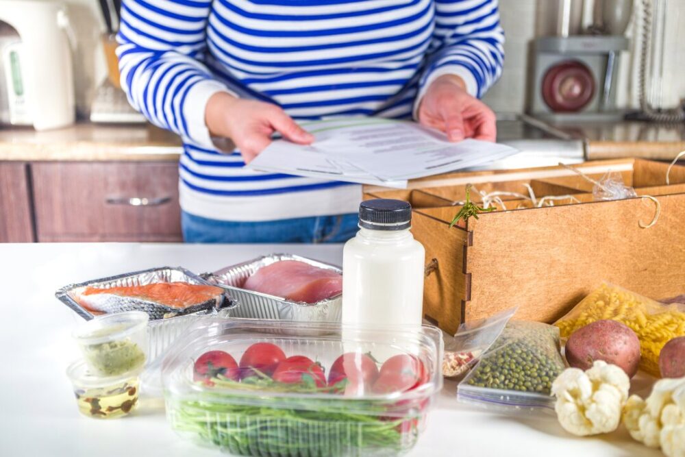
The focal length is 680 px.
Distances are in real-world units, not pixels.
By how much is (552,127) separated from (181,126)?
4.57ft

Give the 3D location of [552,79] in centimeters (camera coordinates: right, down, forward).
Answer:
(73, -52, 236)

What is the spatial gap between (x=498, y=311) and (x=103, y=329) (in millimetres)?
444

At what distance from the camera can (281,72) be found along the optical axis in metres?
1.31

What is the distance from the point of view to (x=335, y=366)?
61 centimetres

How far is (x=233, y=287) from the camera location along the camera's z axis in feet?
2.73

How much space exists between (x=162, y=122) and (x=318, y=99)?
0.98 feet

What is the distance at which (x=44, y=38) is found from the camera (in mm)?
2096

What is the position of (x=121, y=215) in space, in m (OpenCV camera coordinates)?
(-0.65, -0.04, 2.01)

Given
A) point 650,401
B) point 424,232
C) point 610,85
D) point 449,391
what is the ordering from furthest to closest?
1. point 610,85
2. point 424,232
3. point 449,391
4. point 650,401

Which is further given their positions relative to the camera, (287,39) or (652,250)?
(287,39)

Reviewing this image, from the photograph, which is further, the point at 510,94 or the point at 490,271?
the point at 510,94

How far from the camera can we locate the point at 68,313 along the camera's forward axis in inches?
36.3

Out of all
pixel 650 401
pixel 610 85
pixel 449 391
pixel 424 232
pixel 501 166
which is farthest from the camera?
pixel 610 85

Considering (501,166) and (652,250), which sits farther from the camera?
(501,166)

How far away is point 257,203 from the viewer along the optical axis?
1355 mm

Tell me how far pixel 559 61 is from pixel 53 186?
1.70 m

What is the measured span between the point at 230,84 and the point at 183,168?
23 centimetres

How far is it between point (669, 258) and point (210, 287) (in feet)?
2.00

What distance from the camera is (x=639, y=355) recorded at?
0.70 metres

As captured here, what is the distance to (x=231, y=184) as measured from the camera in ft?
4.47

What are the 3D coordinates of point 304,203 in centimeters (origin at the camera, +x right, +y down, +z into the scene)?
(-8, -5, 136)

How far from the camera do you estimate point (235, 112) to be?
1.08 metres
